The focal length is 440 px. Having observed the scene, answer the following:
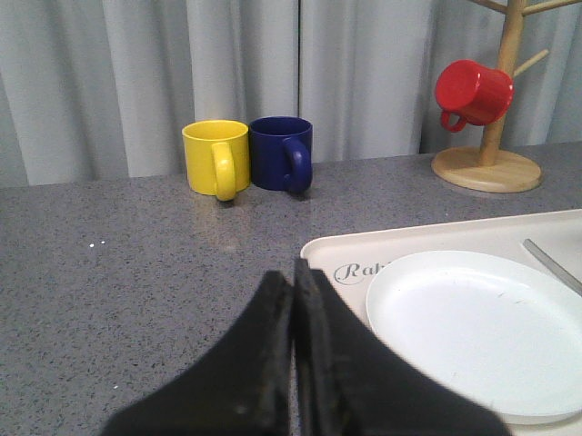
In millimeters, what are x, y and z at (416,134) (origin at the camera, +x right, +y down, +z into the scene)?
(199, -100, 712)

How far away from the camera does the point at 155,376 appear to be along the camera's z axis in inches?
13.09

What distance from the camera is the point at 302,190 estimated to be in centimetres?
58.5

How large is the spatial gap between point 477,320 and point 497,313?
0.02 meters

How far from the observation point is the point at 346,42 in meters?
0.64

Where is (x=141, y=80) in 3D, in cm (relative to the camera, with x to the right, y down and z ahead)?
(-20.3, -15.9, 60.6)

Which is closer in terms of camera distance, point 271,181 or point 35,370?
point 35,370

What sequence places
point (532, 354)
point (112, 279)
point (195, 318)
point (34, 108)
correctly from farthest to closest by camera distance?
point (34, 108) > point (112, 279) > point (195, 318) > point (532, 354)

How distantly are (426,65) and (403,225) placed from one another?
27.2 centimetres

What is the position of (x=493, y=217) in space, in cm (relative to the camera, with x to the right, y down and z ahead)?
(24.2, 2.4, 53.9)

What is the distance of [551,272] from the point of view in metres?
0.44

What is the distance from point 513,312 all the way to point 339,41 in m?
0.42

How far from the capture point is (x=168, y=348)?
35.7 cm

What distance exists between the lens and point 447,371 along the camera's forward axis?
33.2 centimetres

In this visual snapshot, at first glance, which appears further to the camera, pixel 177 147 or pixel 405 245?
pixel 177 147

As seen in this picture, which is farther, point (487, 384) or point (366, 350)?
point (487, 384)

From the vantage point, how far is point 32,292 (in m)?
0.42

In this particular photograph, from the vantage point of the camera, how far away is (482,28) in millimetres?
661

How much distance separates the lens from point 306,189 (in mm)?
584

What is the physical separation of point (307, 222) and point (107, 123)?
1.112 feet

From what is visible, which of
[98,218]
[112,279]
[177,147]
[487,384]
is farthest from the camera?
[177,147]

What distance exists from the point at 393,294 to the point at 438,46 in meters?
0.43

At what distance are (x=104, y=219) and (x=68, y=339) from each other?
0.21m
